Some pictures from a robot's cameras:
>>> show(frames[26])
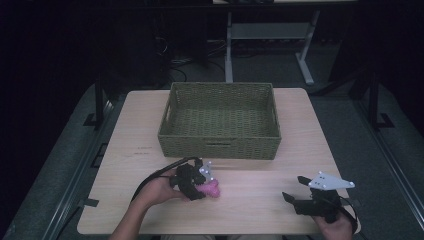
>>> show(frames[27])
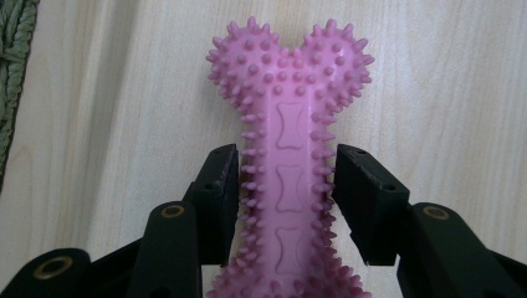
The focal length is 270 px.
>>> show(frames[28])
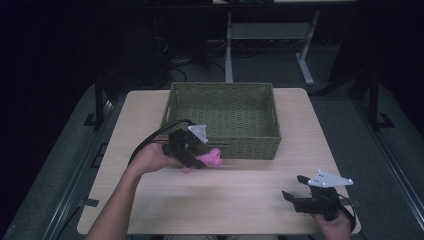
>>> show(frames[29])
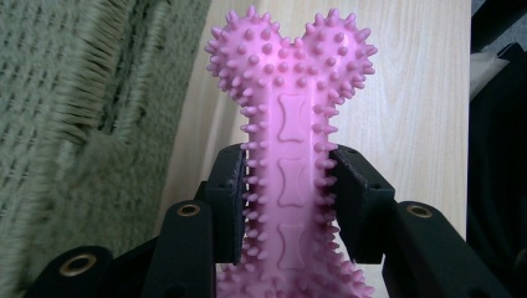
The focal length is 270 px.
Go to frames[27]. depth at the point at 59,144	4.7 in.
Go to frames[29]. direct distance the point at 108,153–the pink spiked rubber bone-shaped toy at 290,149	3.6 in.
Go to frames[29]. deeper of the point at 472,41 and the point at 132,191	The point at 472,41.
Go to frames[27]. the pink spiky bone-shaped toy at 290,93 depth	3.0 in.
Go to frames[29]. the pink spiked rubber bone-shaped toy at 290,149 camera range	3.0 in.
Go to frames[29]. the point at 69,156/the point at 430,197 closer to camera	The point at 69,156.
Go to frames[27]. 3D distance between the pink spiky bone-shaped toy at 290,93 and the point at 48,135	4.4 in.
